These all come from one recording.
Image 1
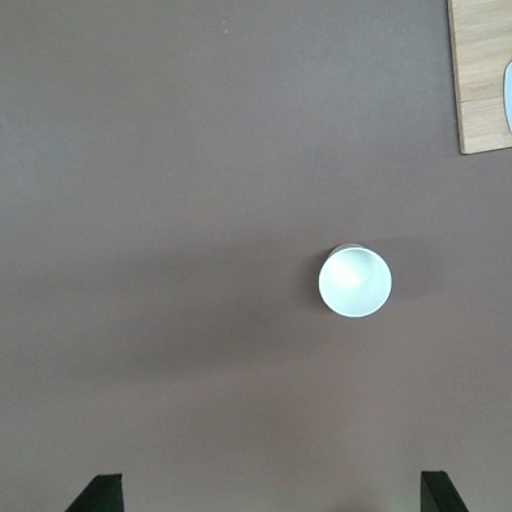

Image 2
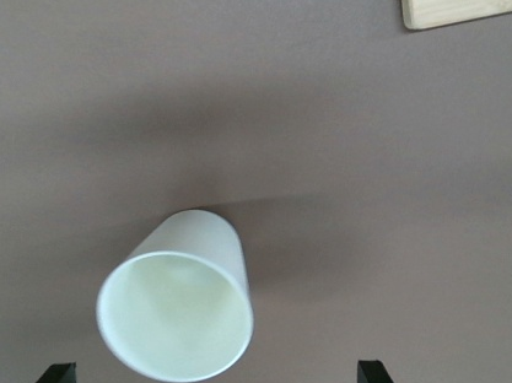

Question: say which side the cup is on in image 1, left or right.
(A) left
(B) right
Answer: B

